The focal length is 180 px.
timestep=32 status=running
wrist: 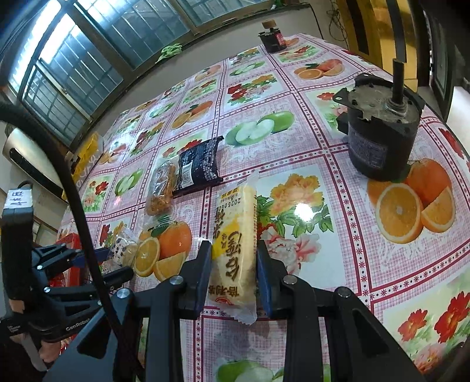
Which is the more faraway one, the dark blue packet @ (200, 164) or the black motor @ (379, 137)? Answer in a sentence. The dark blue packet sits farther back.
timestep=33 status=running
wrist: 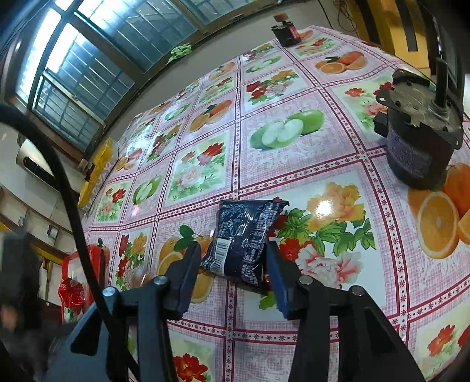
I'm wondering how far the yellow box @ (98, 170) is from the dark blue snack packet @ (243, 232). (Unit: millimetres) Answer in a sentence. I get 442 millimeters.
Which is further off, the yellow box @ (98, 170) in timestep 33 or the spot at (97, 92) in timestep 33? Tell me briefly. Farther: the spot at (97, 92) in timestep 33
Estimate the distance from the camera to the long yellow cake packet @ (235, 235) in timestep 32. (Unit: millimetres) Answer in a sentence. The camera is 113 millimeters from the long yellow cake packet @ (235, 235) in timestep 32.
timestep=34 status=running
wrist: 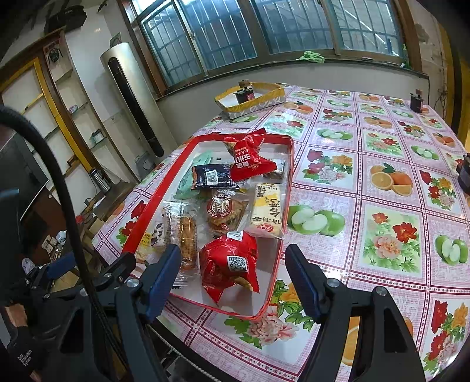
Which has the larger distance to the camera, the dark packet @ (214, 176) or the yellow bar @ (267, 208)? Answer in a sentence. The dark packet is further away.
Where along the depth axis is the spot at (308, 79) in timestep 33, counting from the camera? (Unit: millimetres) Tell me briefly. Roughly 205 millimeters.
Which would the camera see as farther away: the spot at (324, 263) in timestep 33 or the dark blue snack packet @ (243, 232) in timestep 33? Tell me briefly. The dark blue snack packet @ (243, 232) in timestep 33, I'd say.
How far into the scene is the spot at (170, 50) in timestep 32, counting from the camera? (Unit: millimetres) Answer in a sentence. It's roughly 833 millimeters from the lens.
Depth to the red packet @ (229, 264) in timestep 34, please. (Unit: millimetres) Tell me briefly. Somewhere near 150 millimeters.
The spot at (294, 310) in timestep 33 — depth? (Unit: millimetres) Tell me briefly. Depth: 61 millimeters.
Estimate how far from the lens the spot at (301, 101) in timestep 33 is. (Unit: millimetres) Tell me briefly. Somewhere near 190 millimeters.
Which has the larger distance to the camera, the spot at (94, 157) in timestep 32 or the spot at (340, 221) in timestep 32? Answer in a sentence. The spot at (94, 157) in timestep 32 is the farther one.
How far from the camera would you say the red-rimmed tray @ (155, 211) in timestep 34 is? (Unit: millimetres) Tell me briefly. About 279 millimeters from the camera.
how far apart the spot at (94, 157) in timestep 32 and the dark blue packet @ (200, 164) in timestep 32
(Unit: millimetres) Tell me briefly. Roughly 388 millimeters in a straight line.
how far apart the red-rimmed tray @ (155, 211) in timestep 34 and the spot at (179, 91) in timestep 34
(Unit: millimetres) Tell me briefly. approx 1869 millimeters
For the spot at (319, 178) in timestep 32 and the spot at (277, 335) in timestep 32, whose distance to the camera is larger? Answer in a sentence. The spot at (319, 178) in timestep 32 is further away.
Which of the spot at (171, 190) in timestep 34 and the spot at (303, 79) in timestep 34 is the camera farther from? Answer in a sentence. The spot at (303, 79) in timestep 34 is the more distant one.
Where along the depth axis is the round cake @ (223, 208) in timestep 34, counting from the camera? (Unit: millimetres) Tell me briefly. Roughly 219 millimeters from the viewpoint.
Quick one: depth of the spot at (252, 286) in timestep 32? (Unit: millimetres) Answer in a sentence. Its depth is about 97 millimeters.
